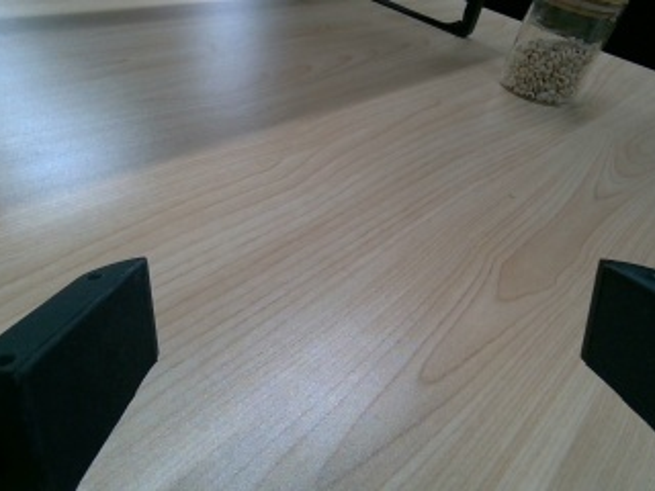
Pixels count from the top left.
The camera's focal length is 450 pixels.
Tell me which of the spot at pixel (342,201) and the spot at pixel (29,25) sits nearer to the lens. Format: JSON

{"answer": "spot at pixel (342,201)"}

Could you estimate how far the spot at pixel (533,301) is from the camera? Use centimeters. Format: JSON

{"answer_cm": 23.1}

the depth at the spot at pixel (375,54)? Use centimeters. Format: JSON

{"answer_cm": 47.1}

is the spot at pixel (326,131) closer than 60 cm to the camera
Format: JSON

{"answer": true}

Looking at this photo, what's the depth of the spot at pixel (258,183)? Use centimeters. Format: JSON

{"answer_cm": 27.1}

How far is the spot at pixel (326,131) from the spot at pixel (342,201)? Use centimeters. Format: JSON

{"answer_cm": 8.5}

Work out how far the spot at pixel (258,183) is from the spot at pixel (375,54). Use centimeters. Format: JSON

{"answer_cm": 27.5}

